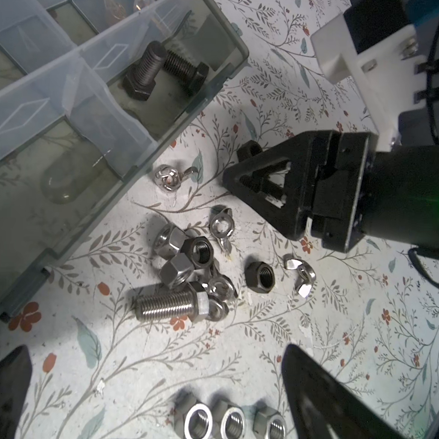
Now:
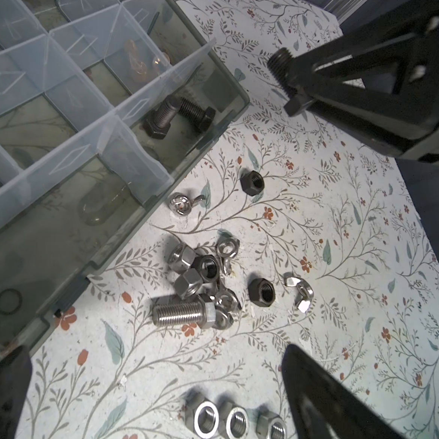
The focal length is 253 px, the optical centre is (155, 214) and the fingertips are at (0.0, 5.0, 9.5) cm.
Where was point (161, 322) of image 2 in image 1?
[145, 316]
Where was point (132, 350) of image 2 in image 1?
[111, 351]
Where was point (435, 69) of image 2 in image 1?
out of view
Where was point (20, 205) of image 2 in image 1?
out of view
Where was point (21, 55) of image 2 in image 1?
out of view
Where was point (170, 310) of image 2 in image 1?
[156, 302]
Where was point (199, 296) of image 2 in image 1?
[190, 285]
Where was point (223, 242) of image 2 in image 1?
[217, 218]
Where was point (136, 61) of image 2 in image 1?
out of view
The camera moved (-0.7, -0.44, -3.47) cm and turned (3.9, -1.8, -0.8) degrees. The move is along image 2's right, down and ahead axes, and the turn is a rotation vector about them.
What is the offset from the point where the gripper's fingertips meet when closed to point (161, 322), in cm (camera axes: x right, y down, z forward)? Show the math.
Same point in image 1: (145, 316)
Lens distortion: small, but non-square pixels can throw off triangulation
Depth ≈ 19.4 cm
Right of the camera ≈ 0.5 cm
Down from the camera ≈ 7.7 cm
From the fingertips = (right, down, depth) - fingertips = (0.5, 7.7, 19.4) - (0.0, 5.0, 9.5) = (0.5, 2.7, 9.9) cm
Between the fingers? no
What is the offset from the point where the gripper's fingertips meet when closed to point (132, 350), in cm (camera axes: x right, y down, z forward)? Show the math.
Same point in image 1: (111, 351)
Lens distortion: small
Corrected for the turn = (111, 351) rotated by (-3.9, 1.8, 0.8) degrees = (115, 373)
Parallax in y = 373 - 350 = 23 px
Pixels from centre = 373 - 214 = 159 px
Depth = (focal length × move down - pixels from centre × move ahead) / parallax = (253 × (-0.44) - 159 × (-3.47)) / 23 = (-111.32 - (-551.73)) / 23 = 440.41 / 23 = 19.1 cm
Right of the camera ≈ -1.7 cm
Down from the camera ≈ 9.6 cm
From the fingertips = (right, down, depth) - fingertips = (-1.7, 9.6, 19.1) - (0.0, 5.0, 9.5) = (-1.7, 4.6, 9.6) cm
Between the fingers? no
